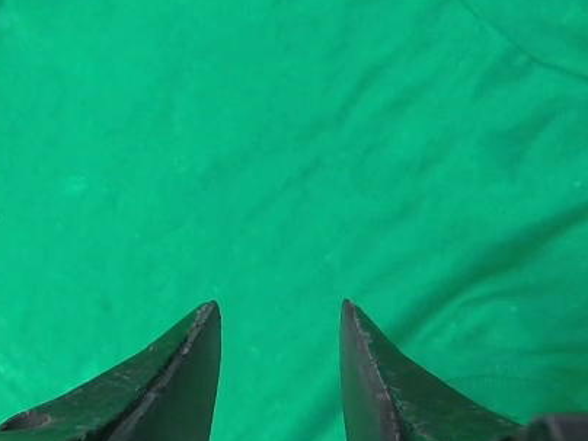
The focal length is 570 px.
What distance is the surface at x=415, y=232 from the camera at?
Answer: 25.7 cm
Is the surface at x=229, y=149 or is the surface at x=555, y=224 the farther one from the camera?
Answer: the surface at x=229, y=149
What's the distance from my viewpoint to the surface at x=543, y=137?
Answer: 23.9 cm
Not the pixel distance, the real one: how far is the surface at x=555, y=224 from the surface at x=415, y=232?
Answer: 5.8 cm
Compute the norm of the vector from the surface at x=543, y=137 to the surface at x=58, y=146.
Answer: 24.6 cm
